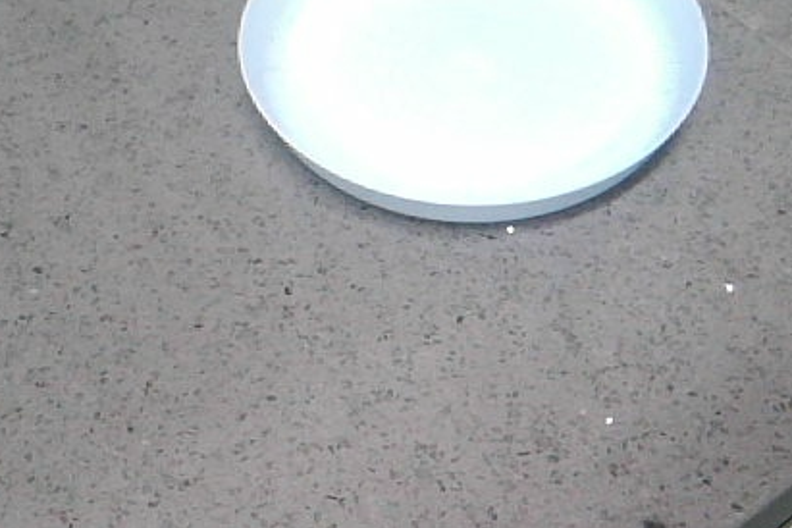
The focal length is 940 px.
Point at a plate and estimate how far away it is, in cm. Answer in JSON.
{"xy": [449, 101], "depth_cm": 37.8}
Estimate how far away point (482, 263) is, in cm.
34.0
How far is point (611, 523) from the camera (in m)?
0.288
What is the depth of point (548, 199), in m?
0.338
